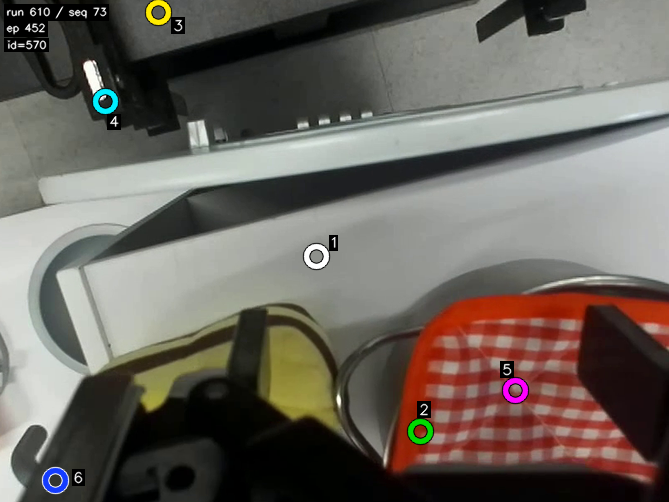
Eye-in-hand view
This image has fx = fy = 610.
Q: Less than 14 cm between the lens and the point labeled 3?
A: no
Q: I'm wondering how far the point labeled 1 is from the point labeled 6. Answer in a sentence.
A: The point labeled 6 and the point labeled 1 sit about 14.9 cm from each other.
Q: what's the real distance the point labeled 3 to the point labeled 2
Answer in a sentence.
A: The vector from the point labeled 3 to the point labeled 2 has a length of 26.9 cm.
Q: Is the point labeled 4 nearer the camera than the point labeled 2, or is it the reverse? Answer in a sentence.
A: Between the point labeled 4 and the point labeled 2, the one closer to the camera is the point labeled 2.
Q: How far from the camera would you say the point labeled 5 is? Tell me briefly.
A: The point labeled 5 sits 17.4 cm from the camera.
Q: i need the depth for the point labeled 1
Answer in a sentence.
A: In camera coordinates, the point labeled 1 has a depth of 22.5 cm.
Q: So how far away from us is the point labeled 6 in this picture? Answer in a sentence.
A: Seen from the camera, the point labeled 6 lies at a depth of 8.3 cm.
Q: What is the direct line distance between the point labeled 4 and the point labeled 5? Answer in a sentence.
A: Going straight from the point labeled 4 to the point labeled 5 covers 23.5 cm.
